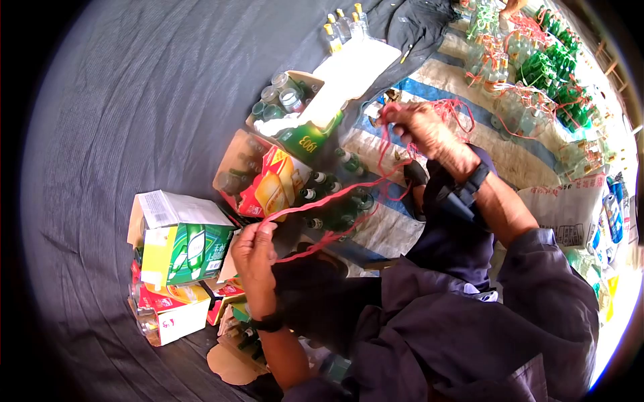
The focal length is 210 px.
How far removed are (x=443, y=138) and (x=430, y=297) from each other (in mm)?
292

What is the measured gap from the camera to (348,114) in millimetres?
925

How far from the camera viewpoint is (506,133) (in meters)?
0.688

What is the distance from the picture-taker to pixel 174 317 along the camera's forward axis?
48.4 cm

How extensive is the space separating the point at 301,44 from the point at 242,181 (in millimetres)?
728

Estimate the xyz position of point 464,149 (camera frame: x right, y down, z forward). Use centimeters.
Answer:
(19.9, -8.0, 26.9)

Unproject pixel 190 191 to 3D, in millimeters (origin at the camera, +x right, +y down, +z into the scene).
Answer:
(-609, -39, 711)

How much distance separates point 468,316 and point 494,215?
0.166 metres

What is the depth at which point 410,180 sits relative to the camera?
749mm

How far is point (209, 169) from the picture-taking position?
0.762m

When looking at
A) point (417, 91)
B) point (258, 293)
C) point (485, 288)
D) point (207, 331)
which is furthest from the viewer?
point (417, 91)

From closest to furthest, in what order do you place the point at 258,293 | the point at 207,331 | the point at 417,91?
1. the point at 258,293
2. the point at 207,331
3. the point at 417,91

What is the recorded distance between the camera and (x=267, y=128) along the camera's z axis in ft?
2.239

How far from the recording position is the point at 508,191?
0.245m

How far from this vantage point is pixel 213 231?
2.080 ft

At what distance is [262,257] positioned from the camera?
28.9 cm

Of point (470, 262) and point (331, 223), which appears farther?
point (331, 223)

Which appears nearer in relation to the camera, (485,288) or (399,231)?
(485,288)

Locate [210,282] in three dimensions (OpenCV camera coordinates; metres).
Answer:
(-0.533, 0.347, 0.713)

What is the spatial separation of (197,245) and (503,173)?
4.140 ft

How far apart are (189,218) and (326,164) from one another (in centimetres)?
63.1

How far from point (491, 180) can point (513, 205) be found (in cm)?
5.6
